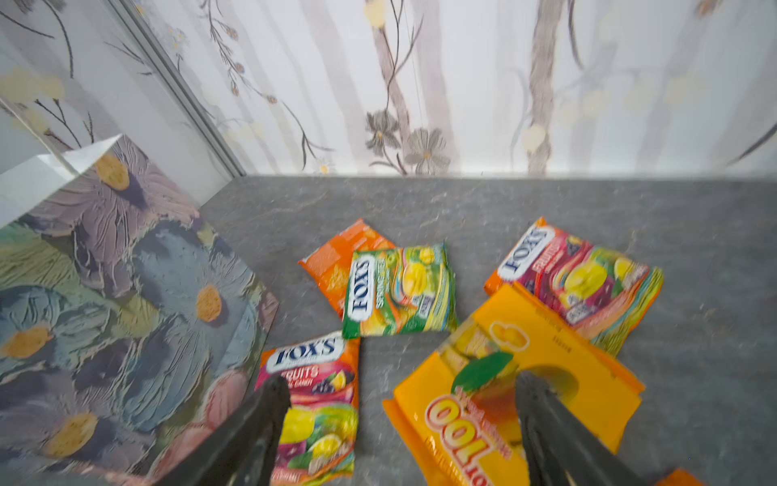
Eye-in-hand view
If you stood in front of the camera facing into its lens, which hand would be on the side of the orange-yellow box near (525,349): left or right?
=> left
Would turning the camera right swing it toward or away from the orange-yellow box near (525,349)?
=> toward
